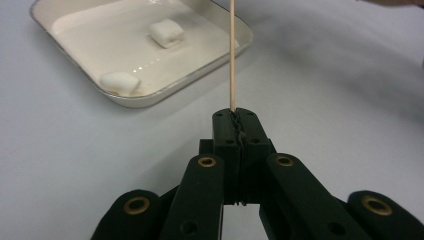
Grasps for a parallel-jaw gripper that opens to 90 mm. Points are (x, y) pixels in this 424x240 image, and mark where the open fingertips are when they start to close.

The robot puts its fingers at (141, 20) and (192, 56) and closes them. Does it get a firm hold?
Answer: Yes

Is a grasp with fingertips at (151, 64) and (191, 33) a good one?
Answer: No

